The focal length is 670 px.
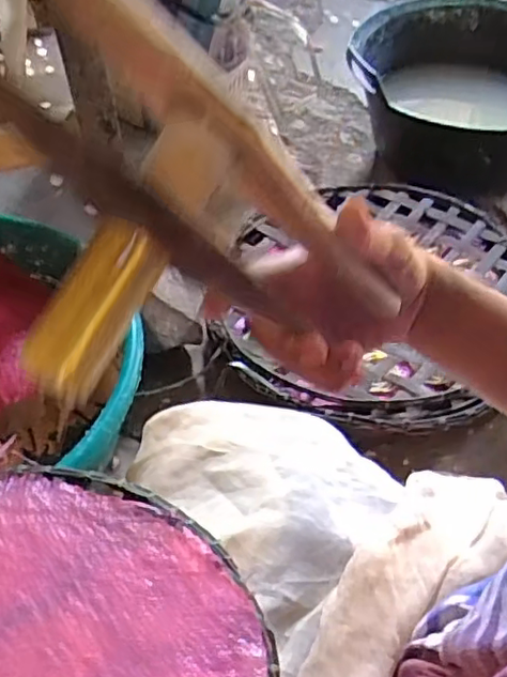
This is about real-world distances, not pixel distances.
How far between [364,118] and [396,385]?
0.757 metres

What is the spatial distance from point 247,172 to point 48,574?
304 millimetres

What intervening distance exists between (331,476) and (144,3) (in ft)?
2.611

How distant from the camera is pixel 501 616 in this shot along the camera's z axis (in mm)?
333

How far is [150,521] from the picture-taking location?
479 millimetres

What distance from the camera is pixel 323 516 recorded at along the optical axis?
1.959 feet

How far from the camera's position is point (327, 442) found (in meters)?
0.721

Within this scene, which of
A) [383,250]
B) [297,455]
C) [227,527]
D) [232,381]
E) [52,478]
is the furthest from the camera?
[232,381]

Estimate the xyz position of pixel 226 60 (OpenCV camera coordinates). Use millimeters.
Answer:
(-43, -475, 1236)

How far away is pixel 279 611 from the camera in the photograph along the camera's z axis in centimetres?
55.8

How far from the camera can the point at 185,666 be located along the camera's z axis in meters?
0.411

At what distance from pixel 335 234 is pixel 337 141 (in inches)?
41.47

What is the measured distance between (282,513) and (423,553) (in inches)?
5.13

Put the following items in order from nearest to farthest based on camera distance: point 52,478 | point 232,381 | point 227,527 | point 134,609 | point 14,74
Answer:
point 134,609
point 52,478
point 227,527
point 14,74
point 232,381

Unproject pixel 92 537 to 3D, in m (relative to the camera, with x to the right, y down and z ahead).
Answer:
(-0.114, 0.142, 0.475)

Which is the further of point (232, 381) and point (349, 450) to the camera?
point (232, 381)

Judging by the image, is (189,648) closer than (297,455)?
Yes

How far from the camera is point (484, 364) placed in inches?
17.80

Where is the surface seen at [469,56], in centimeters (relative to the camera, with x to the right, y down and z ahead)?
(40.3, -51.8, 129.4)

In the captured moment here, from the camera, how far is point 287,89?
144.6 cm

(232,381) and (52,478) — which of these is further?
(232,381)

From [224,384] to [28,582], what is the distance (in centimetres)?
44.3

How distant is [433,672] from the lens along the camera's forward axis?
17.52 inches
